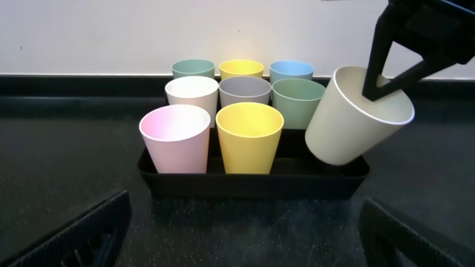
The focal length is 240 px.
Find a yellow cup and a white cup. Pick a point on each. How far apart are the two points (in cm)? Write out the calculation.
Yellow cup: at (249, 122), depth ≈ 30.3 cm
White cup: at (353, 122), depth ≈ 21.2 cm
Difference across the image ≈ 8.5 cm
Depth difference = 30.3 − 21.2 = 9.1 cm
Straight-line distance = √(difference across the image² + depth difference²) = √(8.5² + 9.1²) = 12.5 cm
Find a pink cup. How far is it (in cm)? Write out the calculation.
Position in the image: (174, 127)
Edge pixels: (174, 104), (174, 172)
Apparent size = 172 − 104 = 68 px
Physical size ≈ 7.9 cm
Depth = focal length × physical size ÷ apparent size = 240 × 7.9 ÷ 68 = 27.9 cm
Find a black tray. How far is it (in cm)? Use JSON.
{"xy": [302, 178], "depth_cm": 26.1}
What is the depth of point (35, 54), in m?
0.477
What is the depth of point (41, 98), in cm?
51.2
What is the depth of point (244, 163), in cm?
25.9
